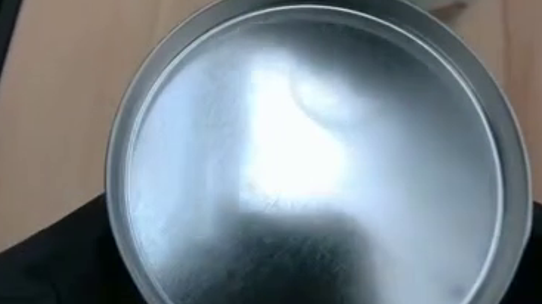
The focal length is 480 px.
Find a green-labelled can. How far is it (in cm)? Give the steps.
Pixel: (315, 189)
Edges: (107, 173), (527, 173)
Size in pixels = 527 - 107 = 420 px
Physical size ≈ 6.7 cm
Distance = focal length × physical size / size in pixels = 480 × 6.7 / 420 = 7.7 cm
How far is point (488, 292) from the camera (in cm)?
7.0
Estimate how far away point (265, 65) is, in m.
0.08
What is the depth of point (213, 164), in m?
0.08
